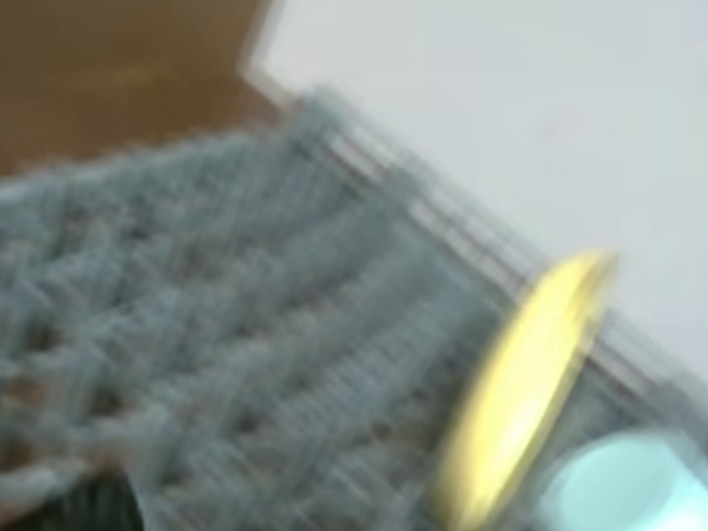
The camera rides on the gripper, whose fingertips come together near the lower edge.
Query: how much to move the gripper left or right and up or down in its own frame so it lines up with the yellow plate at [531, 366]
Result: Move 48 mm to the right and 101 mm down.
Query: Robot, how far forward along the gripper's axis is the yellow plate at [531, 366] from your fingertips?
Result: 190 mm forward.
